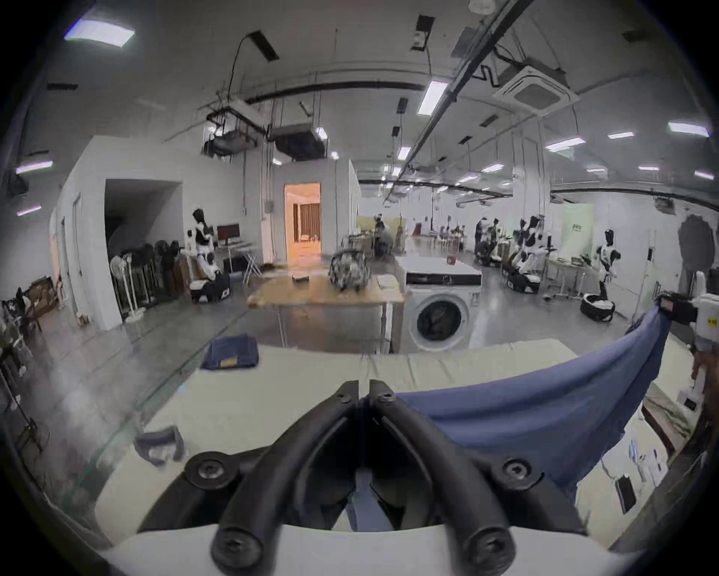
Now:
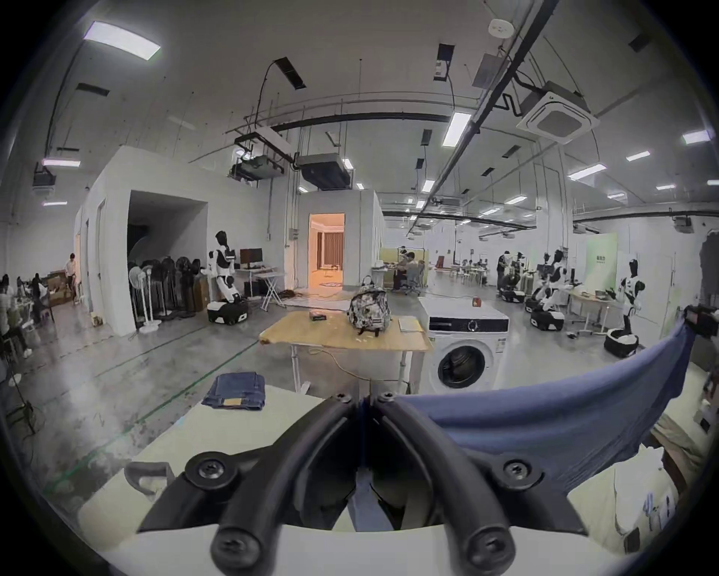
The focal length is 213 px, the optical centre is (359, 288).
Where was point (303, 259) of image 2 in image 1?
[280, 232]
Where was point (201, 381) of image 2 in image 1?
[193, 359]
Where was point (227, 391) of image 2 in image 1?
[222, 354]
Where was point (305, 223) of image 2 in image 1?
[281, 195]
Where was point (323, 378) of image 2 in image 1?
[310, 341]
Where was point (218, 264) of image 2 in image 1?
[197, 242]
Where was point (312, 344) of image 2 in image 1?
[297, 303]
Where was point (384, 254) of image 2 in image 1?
[361, 222]
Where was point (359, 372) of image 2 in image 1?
[344, 334]
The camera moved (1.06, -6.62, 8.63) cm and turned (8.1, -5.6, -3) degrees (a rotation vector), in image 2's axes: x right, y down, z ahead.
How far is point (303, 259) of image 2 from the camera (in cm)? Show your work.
Match in image 1: (280, 232)
Lens distortion: small
Without the rotation = (280, 232) rotated by (-8.1, 5.6, 3) degrees = (307, 261)
Disparity in x = 307 - 303 = 4 px, too small to triangulate
Depth: about 644.0 cm
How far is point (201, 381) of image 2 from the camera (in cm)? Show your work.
Match in image 1: (193, 359)
Lens distortion: too large to triangulate
Depth: about 159.3 cm
